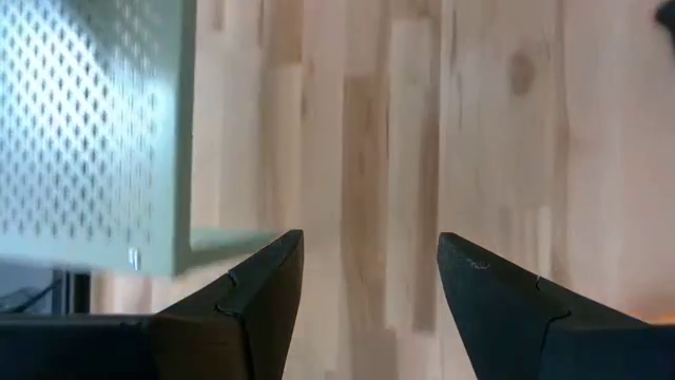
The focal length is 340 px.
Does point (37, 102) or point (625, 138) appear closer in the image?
point (37, 102)

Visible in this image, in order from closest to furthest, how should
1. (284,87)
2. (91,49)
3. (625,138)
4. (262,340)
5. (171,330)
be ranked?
(171,330)
(262,340)
(91,49)
(625,138)
(284,87)

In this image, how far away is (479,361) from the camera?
8.1 centimetres

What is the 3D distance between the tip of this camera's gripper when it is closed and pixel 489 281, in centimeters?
4.1

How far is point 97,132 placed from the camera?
21.4 cm

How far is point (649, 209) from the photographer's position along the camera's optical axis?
0.252m

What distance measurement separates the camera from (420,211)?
301 millimetres

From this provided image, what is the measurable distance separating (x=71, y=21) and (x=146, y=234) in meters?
0.154

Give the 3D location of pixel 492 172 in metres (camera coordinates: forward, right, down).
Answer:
(0.285, 0.127, -0.017)

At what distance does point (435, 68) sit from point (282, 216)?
0.654 feet

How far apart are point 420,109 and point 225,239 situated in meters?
0.236

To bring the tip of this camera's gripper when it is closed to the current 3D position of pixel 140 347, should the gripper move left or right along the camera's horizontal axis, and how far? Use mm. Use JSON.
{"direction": "left", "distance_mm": 31}

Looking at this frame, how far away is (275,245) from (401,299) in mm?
237

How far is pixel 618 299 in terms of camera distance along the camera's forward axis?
0.256 meters

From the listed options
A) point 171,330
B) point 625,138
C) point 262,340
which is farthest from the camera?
point 625,138

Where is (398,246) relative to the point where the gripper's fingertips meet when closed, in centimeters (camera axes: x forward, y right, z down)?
(19.7, 4.2, 2.9)

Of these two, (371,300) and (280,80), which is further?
(280,80)

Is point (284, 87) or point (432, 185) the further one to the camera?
point (284, 87)

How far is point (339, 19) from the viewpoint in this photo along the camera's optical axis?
0.328 metres

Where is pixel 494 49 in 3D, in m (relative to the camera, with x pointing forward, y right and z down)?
(0.287, 0.130, -0.121)

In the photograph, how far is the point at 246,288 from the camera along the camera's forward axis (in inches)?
2.68

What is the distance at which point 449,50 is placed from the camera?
0.297 m

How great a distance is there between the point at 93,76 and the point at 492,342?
26.1 cm

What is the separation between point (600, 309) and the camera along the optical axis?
6.1 cm

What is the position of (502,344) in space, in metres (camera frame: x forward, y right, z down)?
(0.071, 0.034, 0.032)

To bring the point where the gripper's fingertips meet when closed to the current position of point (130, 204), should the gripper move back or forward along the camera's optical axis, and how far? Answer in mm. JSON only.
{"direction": "forward", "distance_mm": 95}

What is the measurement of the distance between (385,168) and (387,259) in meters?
0.082
